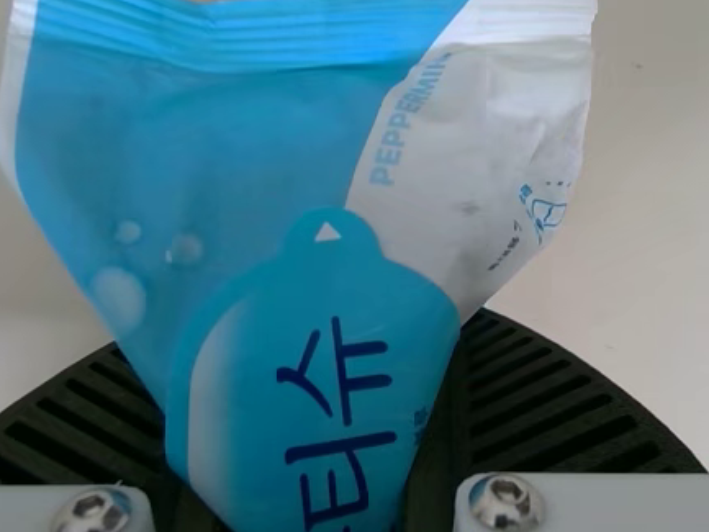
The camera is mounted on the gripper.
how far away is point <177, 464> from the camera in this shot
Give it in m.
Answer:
0.079 meters
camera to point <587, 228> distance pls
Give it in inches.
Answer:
6.9 inches
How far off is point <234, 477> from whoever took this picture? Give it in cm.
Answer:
7.9 centimeters
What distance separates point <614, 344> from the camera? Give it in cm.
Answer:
18.3 centimeters
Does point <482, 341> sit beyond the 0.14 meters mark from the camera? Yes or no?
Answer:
no
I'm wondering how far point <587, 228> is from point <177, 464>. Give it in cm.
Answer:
13.4 centimeters
